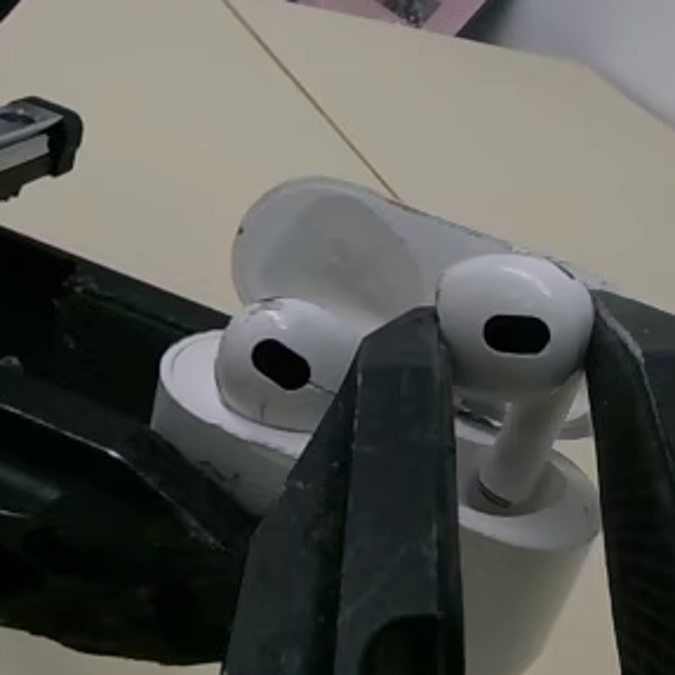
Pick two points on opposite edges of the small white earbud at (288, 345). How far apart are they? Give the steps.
Physical size: about 1.4 cm
Edge pixels: (257, 419), (307, 302)
Apparent size = sqrt((307 - 257)^2 + (419 - 302)^2) = 127 px
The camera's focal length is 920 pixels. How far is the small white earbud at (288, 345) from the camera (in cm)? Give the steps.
Distance from the camera = focal length * physical size / apparent size = 920 * 1.4 / 127 = 10.1 cm
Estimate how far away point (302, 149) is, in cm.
51.0
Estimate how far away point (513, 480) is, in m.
0.099
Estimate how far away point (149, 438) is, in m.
0.095
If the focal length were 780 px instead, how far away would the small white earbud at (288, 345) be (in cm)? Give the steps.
Distance from the camera = focal length * physical size / apparent size = 780 * 1.4 / 127 = 8.6 cm
